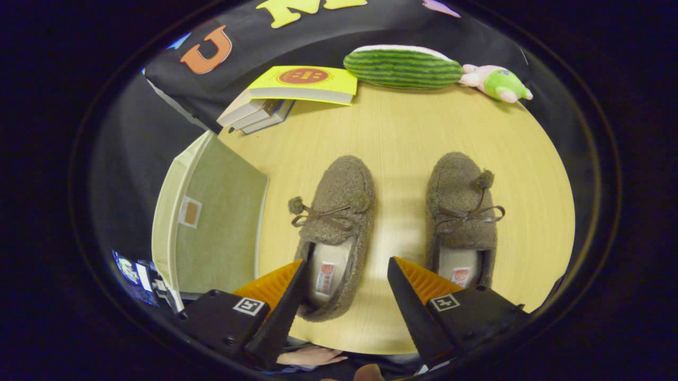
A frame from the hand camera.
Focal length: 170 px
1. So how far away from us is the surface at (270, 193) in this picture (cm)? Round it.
around 30 cm
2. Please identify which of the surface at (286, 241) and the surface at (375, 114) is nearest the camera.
the surface at (286, 241)
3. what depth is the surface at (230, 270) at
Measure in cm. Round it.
around 19 cm
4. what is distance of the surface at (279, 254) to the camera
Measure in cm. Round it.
around 23 cm
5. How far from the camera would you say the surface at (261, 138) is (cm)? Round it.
around 42 cm
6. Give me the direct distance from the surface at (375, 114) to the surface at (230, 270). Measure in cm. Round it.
around 43 cm
